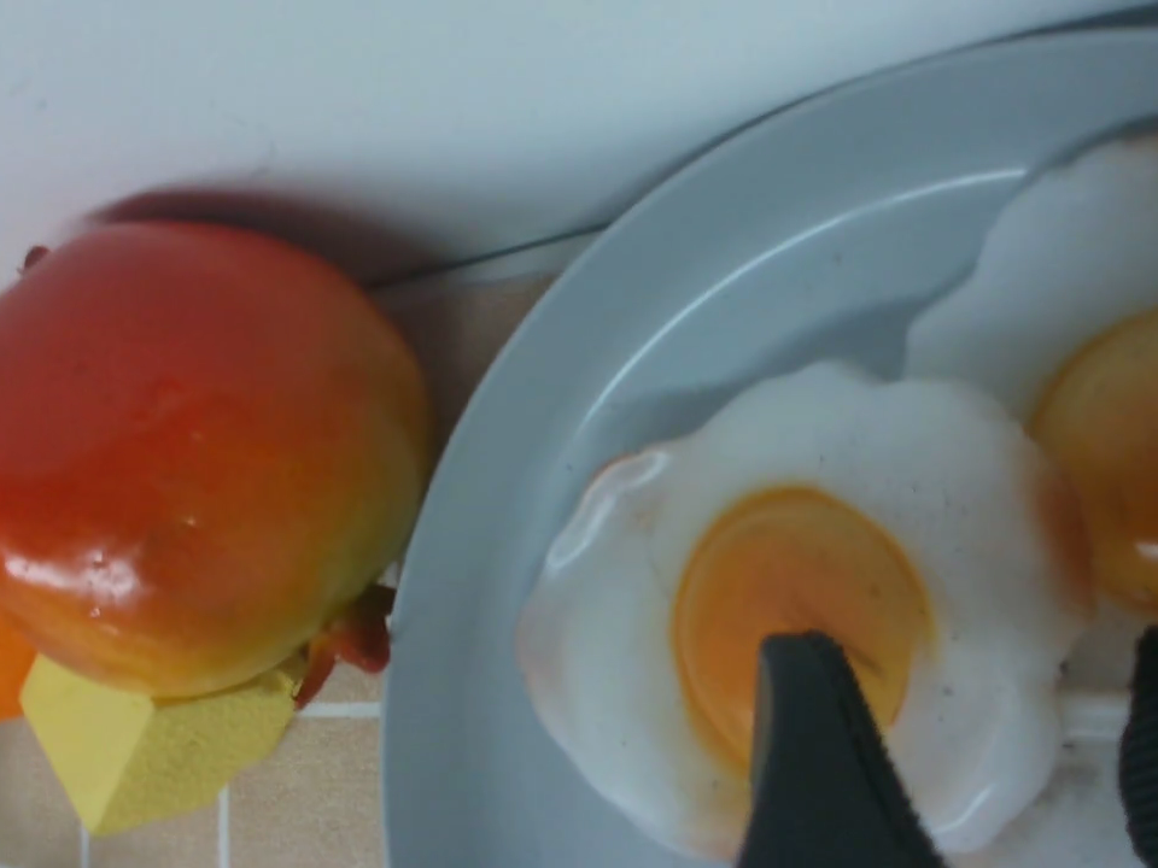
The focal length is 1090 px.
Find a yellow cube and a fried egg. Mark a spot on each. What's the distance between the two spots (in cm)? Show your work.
Yellow cube: at (147, 755), depth ≈ 20.2 cm
Fried egg: at (855, 514), depth ≈ 14.8 cm
Offset across the image ≈ 12.5 cm
Depth offset = 20.2 - 14.8 = 5.4 cm
Straight-line distance = √(offset across the image² + depth offset²) = √(12.5² + 5.4²) = 13.6 cm
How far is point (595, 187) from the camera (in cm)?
17.9
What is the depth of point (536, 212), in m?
0.189
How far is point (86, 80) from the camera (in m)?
0.138
